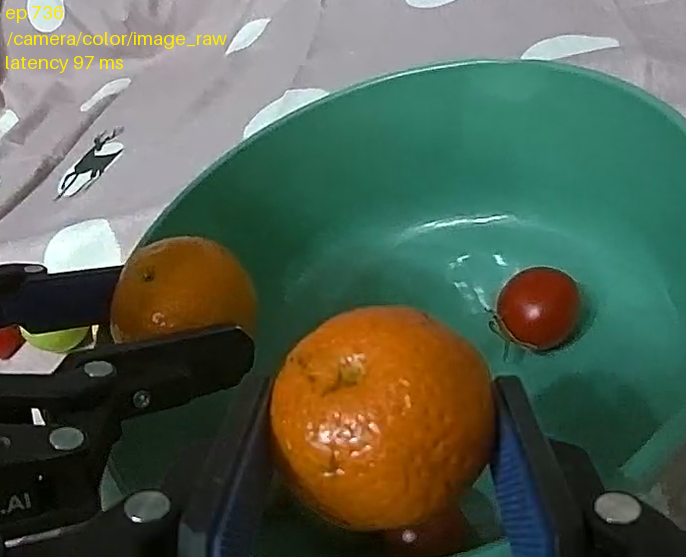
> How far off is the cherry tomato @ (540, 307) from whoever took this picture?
206 millimetres.
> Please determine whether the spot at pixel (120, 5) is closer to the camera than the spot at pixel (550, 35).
No.
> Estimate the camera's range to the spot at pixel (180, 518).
80 millimetres.
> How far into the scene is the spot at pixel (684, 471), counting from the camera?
164 millimetres.
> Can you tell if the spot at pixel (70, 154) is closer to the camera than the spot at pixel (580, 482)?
No.
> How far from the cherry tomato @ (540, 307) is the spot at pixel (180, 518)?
158 millimetres.
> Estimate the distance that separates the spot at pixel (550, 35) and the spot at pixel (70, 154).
446 millimetres.
